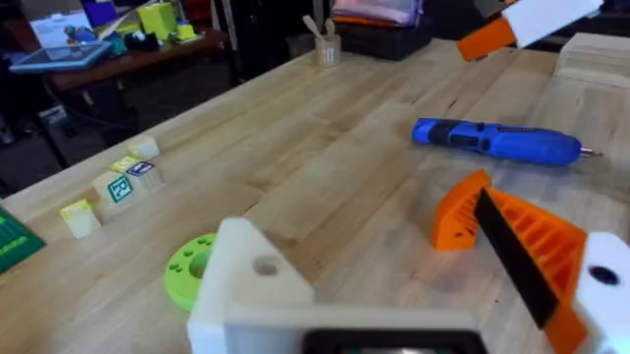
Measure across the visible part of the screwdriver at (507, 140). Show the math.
Actual span ~ 4.2 cm
Edge pixels: (505, 157), (510, 126)
Span in pixels = sqrt((510 - 505)**2 + (157 - 126)**2) = 31 px
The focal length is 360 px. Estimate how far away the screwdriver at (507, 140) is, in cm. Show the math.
Depth = focal length * actual span / span in pixels = 360 * 4.2 / 31 = 48.8 cm
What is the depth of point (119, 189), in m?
0.495
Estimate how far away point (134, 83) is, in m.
3.346
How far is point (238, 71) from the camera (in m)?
3.041
